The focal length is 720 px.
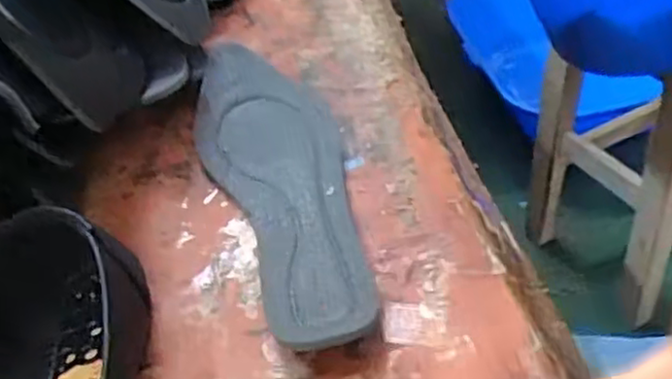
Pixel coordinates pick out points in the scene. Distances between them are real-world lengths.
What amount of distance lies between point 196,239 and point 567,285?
0.916 meters

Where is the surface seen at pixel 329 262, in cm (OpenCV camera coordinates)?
(-0.3, 3.8, 37.2)

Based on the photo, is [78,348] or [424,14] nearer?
[78,348]

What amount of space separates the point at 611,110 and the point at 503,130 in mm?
319

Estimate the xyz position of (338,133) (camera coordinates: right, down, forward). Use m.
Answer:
(0.002, -0.035, 0.457)

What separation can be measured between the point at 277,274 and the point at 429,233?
85 millimetres

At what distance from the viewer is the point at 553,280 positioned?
1189 mm

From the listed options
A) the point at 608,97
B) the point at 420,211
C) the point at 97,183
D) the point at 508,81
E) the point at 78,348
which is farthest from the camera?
the point at 508,81

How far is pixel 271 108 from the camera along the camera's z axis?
0.470 metres

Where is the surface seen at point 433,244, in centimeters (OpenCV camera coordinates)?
(5.2, 2.9, 38.4)

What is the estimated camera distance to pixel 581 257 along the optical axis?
3.955 feet

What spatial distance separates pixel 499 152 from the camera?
4.897 ft

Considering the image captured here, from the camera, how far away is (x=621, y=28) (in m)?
0.682

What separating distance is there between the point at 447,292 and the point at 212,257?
5.20 inches

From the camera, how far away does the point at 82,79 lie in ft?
1.398

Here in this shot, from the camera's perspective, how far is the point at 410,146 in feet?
1.437

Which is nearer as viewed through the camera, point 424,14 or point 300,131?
point 300,131

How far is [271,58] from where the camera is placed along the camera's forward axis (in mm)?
528

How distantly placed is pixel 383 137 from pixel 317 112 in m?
0.049

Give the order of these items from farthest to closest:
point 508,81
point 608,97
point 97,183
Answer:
point 508,81 > point 608,97 > point 97,183

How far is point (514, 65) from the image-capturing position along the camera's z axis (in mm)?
1530

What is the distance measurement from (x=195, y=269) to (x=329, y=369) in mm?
102

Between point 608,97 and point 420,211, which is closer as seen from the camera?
point 420,211
